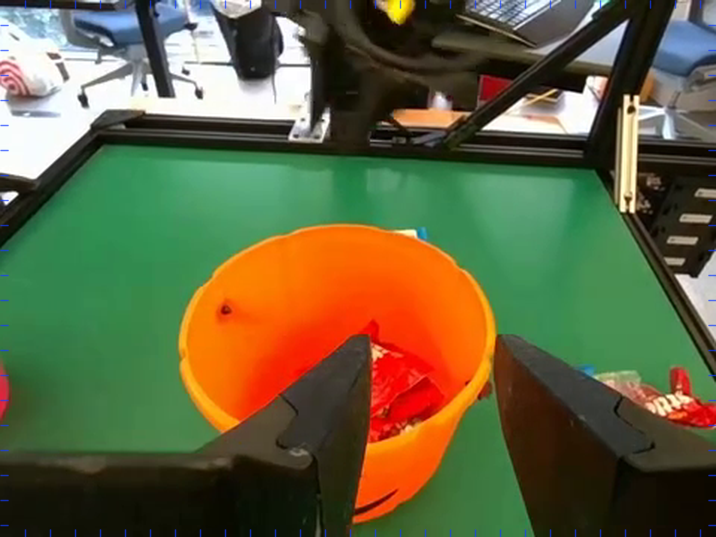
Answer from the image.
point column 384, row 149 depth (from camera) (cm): 69
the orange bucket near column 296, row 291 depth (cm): 35
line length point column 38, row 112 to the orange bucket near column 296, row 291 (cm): 304
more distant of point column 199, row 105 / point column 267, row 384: point column 199, row 105
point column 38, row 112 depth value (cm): 270
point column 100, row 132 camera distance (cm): 71
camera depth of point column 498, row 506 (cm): 33
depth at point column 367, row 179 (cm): 65
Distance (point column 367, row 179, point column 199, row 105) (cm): 34
